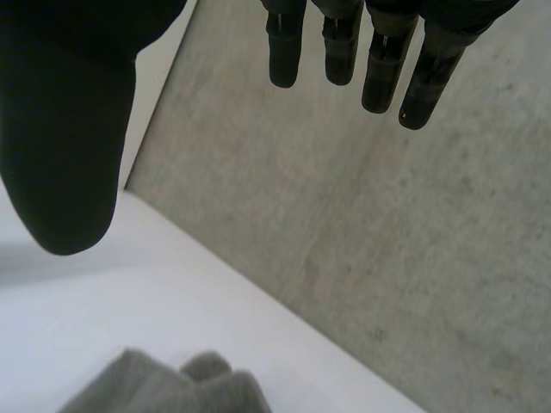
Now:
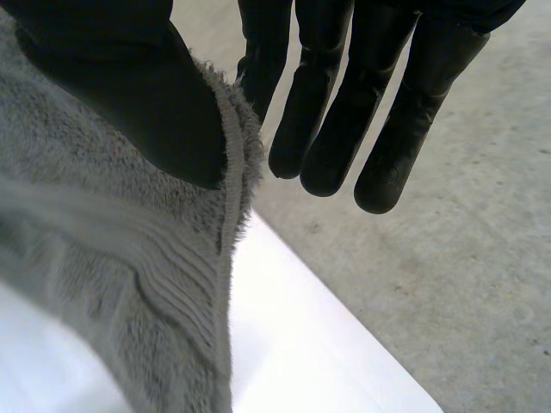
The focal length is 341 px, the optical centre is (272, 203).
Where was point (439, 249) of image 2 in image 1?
[530, 338]
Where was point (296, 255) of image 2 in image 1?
[368, 370]
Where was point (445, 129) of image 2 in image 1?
[492, 209]
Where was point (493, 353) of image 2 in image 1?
out of view
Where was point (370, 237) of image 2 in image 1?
[445, 335]
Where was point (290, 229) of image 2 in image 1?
[354, 340]
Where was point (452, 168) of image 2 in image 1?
[513, 247]
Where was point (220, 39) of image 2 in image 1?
[243, 163]
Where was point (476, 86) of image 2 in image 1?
[511, 162]
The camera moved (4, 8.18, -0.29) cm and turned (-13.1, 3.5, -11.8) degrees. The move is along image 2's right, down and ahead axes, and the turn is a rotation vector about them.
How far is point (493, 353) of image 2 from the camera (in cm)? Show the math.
Match in image 1: out of view, so can't triangulate
Depth by eye ≈ 59.8 cm
